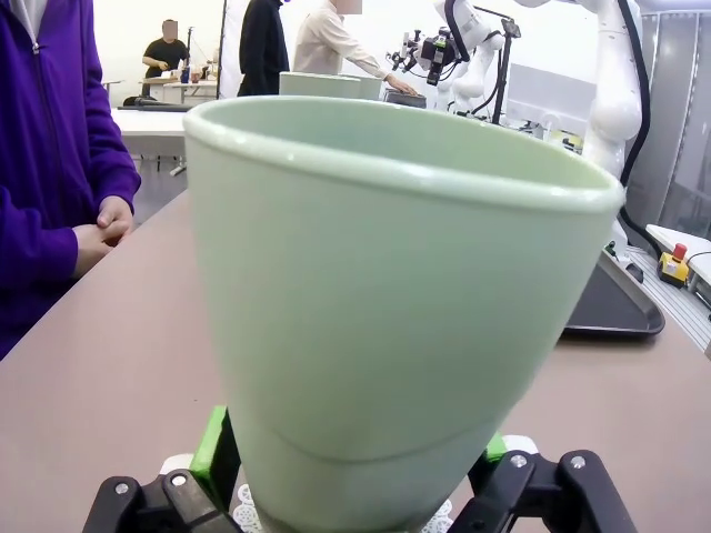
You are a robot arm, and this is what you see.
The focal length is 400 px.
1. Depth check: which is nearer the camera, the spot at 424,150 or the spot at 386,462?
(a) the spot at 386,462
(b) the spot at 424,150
a
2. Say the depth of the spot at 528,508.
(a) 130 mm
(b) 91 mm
b
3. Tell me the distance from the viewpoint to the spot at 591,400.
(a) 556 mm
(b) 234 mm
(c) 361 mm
b
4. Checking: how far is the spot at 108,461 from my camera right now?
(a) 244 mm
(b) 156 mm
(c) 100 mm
b
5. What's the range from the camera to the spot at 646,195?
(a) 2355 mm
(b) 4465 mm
a
